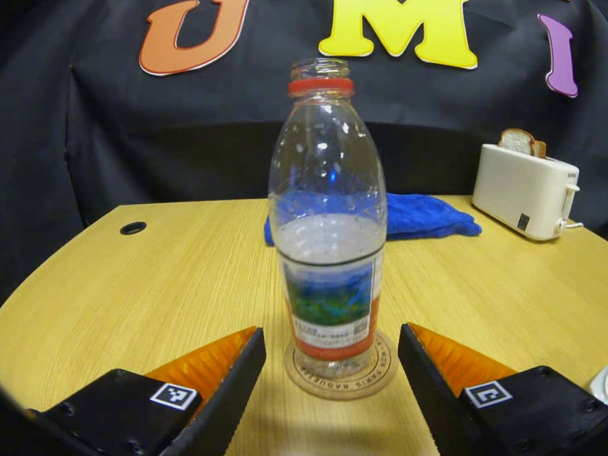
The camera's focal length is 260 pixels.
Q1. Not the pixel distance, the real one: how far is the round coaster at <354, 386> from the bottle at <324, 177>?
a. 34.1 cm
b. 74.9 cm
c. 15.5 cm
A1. c

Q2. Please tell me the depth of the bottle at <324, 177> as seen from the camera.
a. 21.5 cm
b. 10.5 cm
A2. b

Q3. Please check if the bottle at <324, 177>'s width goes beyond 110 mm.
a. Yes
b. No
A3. b

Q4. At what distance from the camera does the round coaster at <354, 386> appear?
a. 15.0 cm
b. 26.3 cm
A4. a

